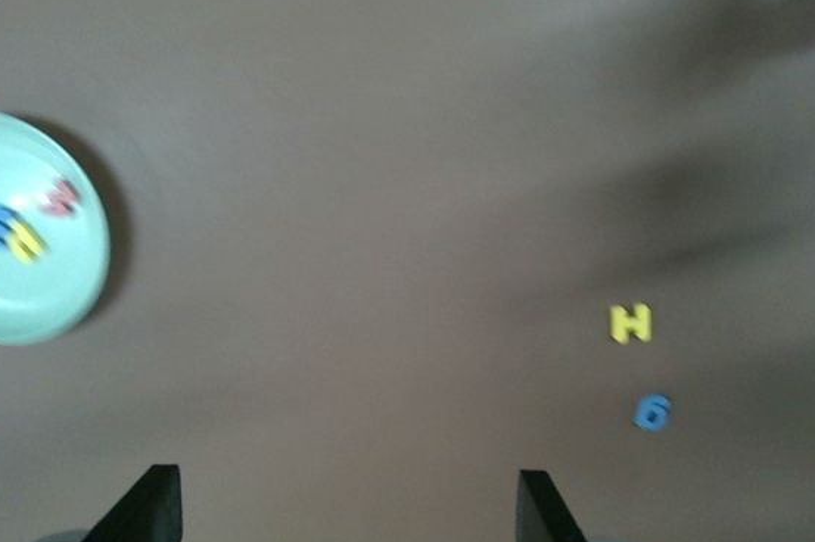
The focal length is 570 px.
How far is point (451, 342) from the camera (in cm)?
52.3
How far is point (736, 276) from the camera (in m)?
0.503
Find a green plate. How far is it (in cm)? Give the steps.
Location: (9, 234)
Endpoints: (9, 117), (9, 343)
Size in the image = 343 - 117 = 226 px
True size: about 19.8 cm
Depth = focal length * true size / size in the image = 570 * 19.8 / 226 = 49.9 cm
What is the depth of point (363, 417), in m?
0.541
